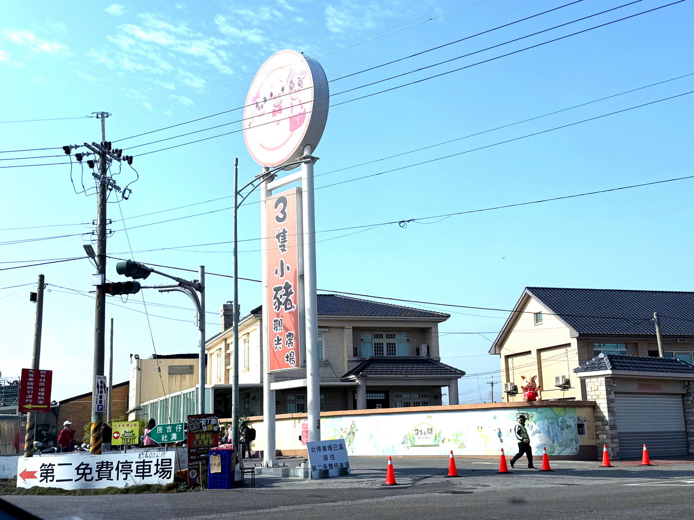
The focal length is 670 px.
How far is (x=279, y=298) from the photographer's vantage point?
20.1 m

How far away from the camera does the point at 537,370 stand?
41.2 m

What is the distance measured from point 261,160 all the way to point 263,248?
3049mm

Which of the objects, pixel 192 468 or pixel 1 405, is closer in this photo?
pixel 192 468

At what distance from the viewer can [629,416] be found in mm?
23391

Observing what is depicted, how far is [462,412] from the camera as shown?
959 inches

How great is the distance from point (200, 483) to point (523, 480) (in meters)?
7.78

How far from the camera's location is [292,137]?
20.6 meters

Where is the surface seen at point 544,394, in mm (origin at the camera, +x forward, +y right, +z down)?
(39875, 11759, 8017)

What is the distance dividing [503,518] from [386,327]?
31.5 meters

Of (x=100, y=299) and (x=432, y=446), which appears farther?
(x=432, y=446)

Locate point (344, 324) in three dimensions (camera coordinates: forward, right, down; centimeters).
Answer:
(3988, -18, 386)

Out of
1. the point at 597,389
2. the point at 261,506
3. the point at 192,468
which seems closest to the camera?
the point at 261,506

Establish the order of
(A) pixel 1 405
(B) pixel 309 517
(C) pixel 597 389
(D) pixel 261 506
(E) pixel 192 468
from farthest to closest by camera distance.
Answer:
(A) pixel 1 405 → (C) pixel 597 389 → (E) pixel 192 468 → (D) pixel 261 506 → (B) pixel 309 517

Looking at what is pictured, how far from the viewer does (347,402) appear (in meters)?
38.9

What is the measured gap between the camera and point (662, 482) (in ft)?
46.9

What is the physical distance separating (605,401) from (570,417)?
154cm

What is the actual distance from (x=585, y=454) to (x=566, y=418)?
1.41m

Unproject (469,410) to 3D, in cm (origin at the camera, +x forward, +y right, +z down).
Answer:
(2412, 442, 544)

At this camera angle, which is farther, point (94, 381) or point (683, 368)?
point (683, 368)

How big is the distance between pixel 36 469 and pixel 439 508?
38.7 feet

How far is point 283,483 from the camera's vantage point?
17.1 m

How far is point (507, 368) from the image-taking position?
1748 inches
